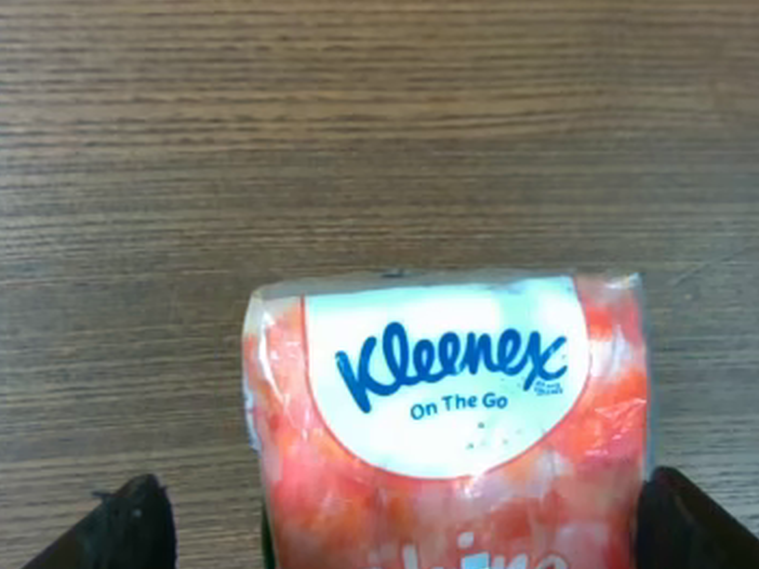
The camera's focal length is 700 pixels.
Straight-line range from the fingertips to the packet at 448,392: 2.3 centimetres.
